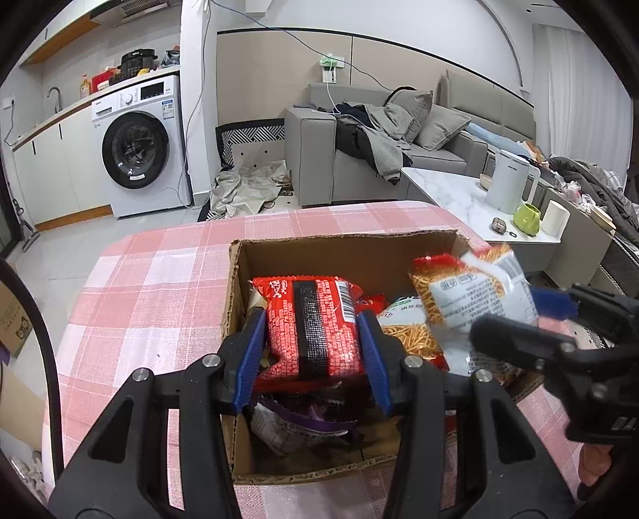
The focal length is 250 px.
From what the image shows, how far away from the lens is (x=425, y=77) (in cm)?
208.8

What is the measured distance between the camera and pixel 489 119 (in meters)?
2.33

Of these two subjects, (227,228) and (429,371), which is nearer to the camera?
(429,371)

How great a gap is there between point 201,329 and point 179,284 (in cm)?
10.1

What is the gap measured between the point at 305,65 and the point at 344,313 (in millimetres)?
2577

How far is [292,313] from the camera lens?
13.6cm

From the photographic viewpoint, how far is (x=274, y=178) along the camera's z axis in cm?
211.6

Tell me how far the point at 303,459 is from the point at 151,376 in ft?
0.62

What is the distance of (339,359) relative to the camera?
0.374 ft

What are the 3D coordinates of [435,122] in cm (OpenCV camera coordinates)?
(112.9, -118.4, 182.8)

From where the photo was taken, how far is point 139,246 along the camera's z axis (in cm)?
41.5

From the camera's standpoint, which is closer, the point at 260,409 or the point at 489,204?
the point at 260,409

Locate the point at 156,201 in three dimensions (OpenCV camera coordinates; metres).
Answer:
(-1.297, -0.417, 1.726)

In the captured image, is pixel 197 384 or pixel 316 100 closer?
pixel 197 384

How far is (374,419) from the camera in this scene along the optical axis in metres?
0.20

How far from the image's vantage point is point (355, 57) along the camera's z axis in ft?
6.30

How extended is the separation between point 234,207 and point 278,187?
1.498 ft

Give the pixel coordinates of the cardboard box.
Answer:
(240, 287)
